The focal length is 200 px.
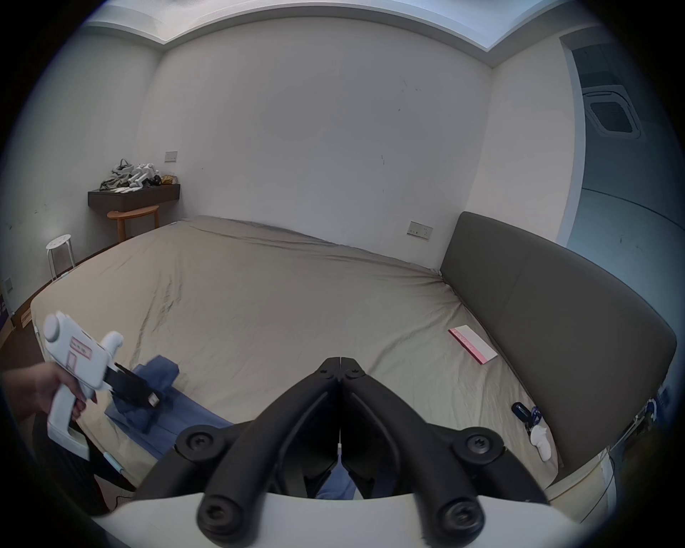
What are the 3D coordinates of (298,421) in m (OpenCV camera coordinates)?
(-0.015, 0.052, 0.058)

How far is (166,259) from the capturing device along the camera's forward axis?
0.692 meters

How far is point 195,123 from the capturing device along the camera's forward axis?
1060 millimetres

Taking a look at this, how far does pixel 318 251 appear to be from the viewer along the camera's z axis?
122.0 cm

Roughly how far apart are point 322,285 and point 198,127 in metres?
1.676

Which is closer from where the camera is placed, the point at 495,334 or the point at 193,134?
the point at 495,334

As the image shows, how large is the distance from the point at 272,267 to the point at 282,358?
516 millimetres

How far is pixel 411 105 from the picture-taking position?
1.007 meters

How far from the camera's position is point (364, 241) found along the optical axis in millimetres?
1430

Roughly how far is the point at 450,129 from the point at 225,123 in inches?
65.33

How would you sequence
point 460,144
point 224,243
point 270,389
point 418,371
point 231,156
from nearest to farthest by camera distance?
point 270,389 < point 418,371 < point 224,243 < point 460,144 < point 231,156

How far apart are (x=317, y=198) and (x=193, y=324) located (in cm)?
111.5

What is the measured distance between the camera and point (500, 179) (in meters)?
0.896

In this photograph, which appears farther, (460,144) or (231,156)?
(231,156)

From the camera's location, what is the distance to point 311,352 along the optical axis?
51.8cm

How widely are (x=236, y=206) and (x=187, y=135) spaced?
33.52 inches

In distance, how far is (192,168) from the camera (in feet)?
4.034

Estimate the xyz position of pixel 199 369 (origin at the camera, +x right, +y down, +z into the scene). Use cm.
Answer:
(-33.0, 22.1, 35.9)

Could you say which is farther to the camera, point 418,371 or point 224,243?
point 224,243

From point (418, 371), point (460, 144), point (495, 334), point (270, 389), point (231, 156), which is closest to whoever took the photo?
point (270, 389)

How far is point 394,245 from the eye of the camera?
1.427m

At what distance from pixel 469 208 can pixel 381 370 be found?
4.241 feet

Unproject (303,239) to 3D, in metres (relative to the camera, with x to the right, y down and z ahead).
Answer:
(-0.261, -0.237, 1.332)
